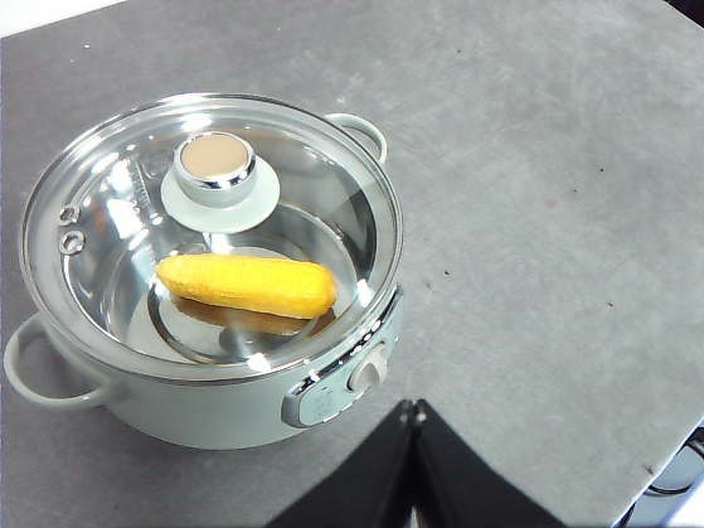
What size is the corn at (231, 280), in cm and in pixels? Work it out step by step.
Real size ≈ 13.7 cm
Opposite edges: (156, 270), (335, 294)
Size in pixels = sqrt((335 - 156)^2 + (294 - 270)^2) = 181 px
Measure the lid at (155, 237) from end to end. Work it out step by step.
Real size ≈ 23.9 cm
Opposite edges: (22, 237), (401, 237)
Size in pixels = 401 - 22 = 379 px
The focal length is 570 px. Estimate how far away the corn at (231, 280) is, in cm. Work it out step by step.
Depth = focal length * real size / size in pixels = 570 * 13.7 / 181 = 43.1 cm
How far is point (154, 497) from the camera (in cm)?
41.7
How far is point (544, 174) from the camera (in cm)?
64.4
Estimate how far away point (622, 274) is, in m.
0.585
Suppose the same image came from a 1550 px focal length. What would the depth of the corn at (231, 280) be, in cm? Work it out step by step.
Depth = focal length * real size / size in pixels = 1550 * 13.7 / 181 = 117.3 cm
